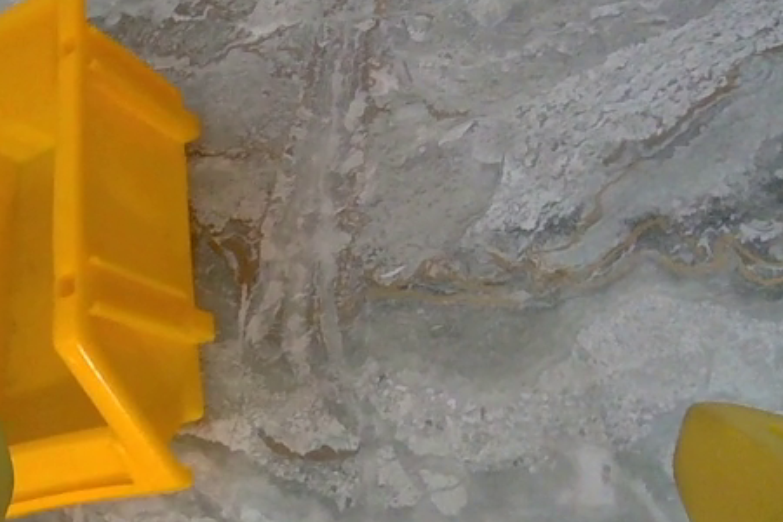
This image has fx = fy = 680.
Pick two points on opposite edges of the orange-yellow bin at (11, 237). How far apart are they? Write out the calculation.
True size ≈ 18.6 cm
Edges: (17, 8), (22, 514)
Apparent size = sqrt((22 - 17)^2 + (514 - 8)^2) = 506 px
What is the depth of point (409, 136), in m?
0.269
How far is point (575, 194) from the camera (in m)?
0.235
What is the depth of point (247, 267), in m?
0.278
